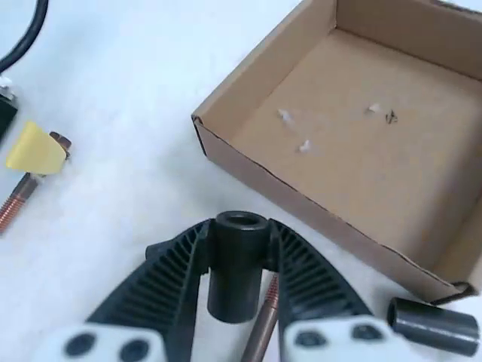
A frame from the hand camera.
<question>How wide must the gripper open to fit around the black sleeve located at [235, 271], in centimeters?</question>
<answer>I'd estimate 1.8cm.</answer>
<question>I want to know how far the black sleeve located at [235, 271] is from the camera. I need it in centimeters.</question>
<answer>It's roughly 11.8cm from the lens.</answer>
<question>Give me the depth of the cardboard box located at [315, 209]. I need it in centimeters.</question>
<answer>Approximately 16.4cm.</answer>
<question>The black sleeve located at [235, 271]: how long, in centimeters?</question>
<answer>4.0cm.</answer>
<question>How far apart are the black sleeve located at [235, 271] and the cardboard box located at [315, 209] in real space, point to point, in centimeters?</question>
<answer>That's roughly 6.1cm.</answer>
